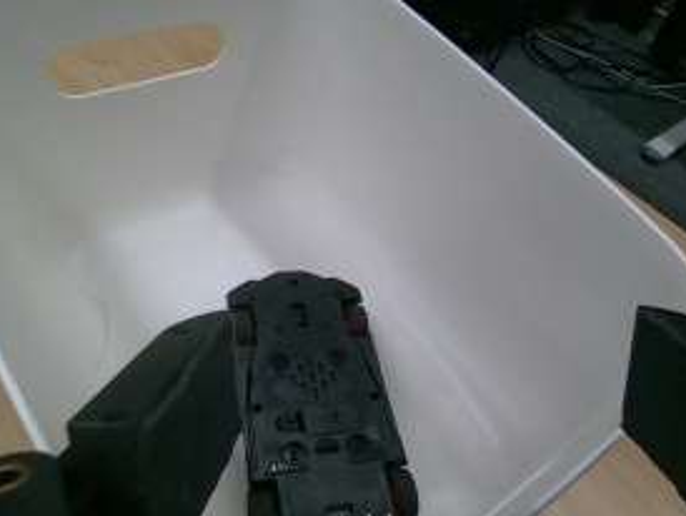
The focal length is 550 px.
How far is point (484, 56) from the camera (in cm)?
177.7
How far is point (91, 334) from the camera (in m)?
0.279
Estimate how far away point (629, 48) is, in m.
1.972
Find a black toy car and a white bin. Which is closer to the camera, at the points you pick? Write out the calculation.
Black toy car: pixel (319, 462), depth ≈ 21.1 cm
White bin: pixel (384, 164), depth ≈ 29.0 cm
Depths: 21.1 < 29.0
Answer: black toy car
